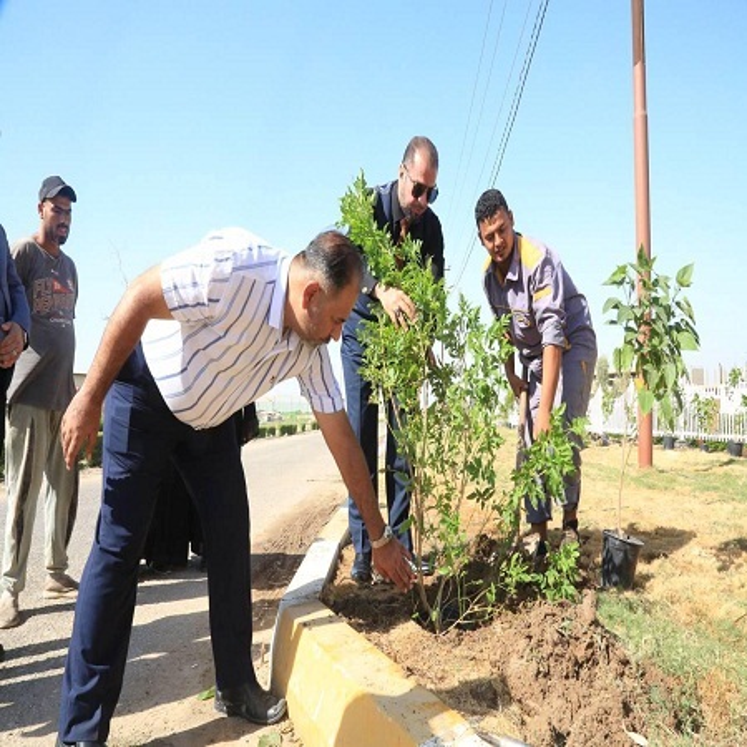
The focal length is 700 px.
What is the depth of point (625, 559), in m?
3.61
